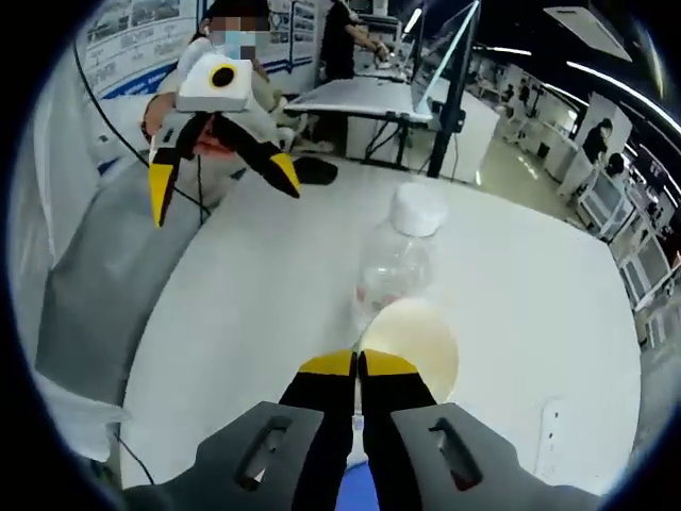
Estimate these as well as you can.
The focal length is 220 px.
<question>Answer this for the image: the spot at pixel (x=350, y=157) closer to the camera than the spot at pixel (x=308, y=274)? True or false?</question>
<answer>False.</answer>
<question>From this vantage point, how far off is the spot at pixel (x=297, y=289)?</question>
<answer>27.1 cm.</answer>
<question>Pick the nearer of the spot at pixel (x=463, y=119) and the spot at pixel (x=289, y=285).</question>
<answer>The spot at pixel (x=289, y=285).</answer>
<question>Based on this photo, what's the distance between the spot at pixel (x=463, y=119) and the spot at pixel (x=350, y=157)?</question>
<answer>151.6 cm.</answer>
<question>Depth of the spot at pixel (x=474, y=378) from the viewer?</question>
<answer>20.8 cm.</answer>
